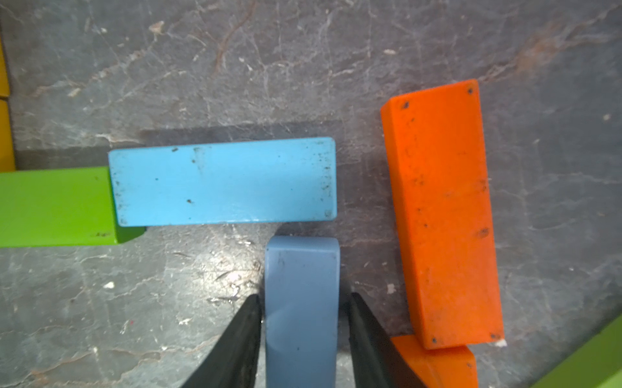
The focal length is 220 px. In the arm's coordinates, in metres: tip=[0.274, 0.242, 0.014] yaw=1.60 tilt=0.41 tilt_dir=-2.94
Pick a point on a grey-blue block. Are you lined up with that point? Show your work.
Grey-blue block: at (303, 265)
Spot straight below the gripper: (307, 311)
Error right in the picture ≈ -0.001 m
Error up in the picture ≈ 0.023 m
Picture right, in the arm's axes = (cos(yaw), sin(yaw)) = (cos(1.60), sin(1.60)) = (-0.029, 1.000)
Picture up, in the arm's axes = (-sin(yaw), cos(yaw)) = (-1.000, -0.029)
Move = error right * picture right + error up * picture up = -0.001 * (-0.029, 1.000) + 0.023 * (-1.000, -0.029) = (-0.023, -0.002) m
New position = tip + move = (0.274, 0.242) + (-0.023, -0.002) = (0.251, 0.240) m
Distance to move = sqrt((-0.023)^2 + (-0.002)^2) = 0.023 m
Lined up (within 0.02 m)? 0.023 >= 0.02, so no
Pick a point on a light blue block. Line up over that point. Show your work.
Light blue block: at (222, 181)
Spot straight below the gripper: (307, 311)
Error right in the picture ≈ -0.032 m
Error up in the picture ≈ 0.054 m
Picture right, in the arm's axes = (cos(yaw), sin(yaw)) = (cos(1.60), sin(1.60)) = (-0.029, 1.000)
Picture up, in the arm's axes = (-sin(yaw), cos(yaw)) = (-1.000, -0.029)
Move = error right * picture right + error up * picture up = -0.032 * (-0.029, 1.000) + 0.054 * (-1.000, -0.029) = (-0.053, -0.034) m
New position = tip + move = (0.274, 0.242) + (-0.053, -0.034) = (0.221, 0.208) m
Distance to move = sqrt((-0.053)^2 + (-0.034)^2) = 0.063 m
Lined up before the move (within 0.02 m)? 0.063 >= 0.02, so no
